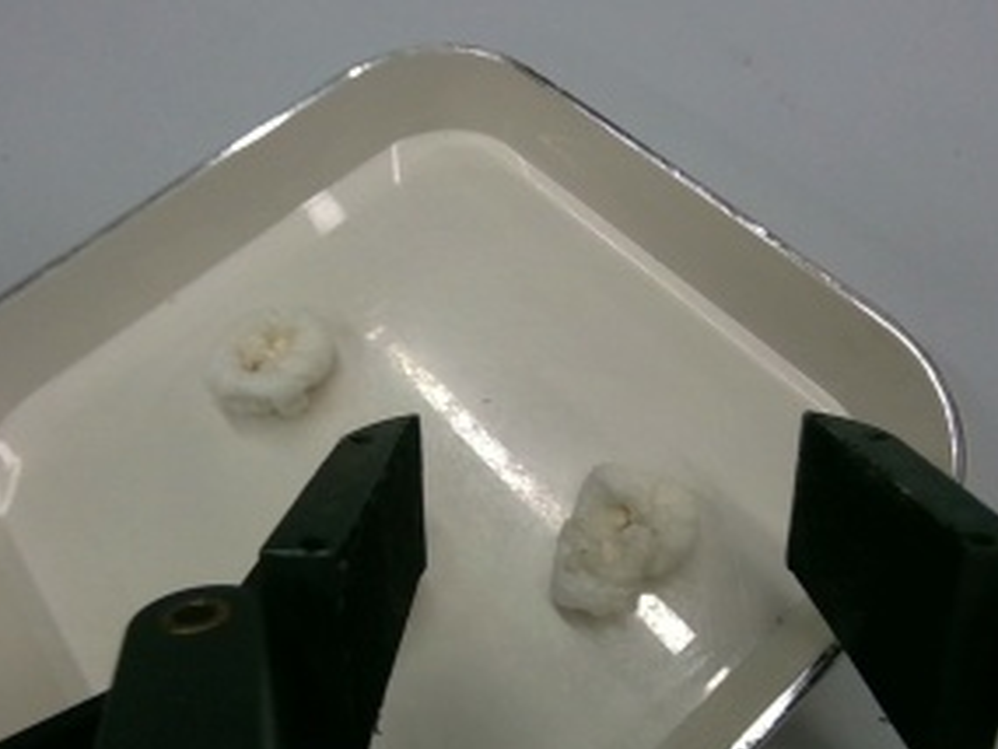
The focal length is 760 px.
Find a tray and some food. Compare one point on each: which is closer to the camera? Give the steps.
Tray: at (558, 306), depth ≈ 15.2 cm
Food: at (625, 540), depth ≈ 12.4 cm
Comparison: 12.4 < 15.2
Answer: food
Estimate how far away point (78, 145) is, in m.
0.196
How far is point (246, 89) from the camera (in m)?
0.198
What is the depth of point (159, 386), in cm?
15.5
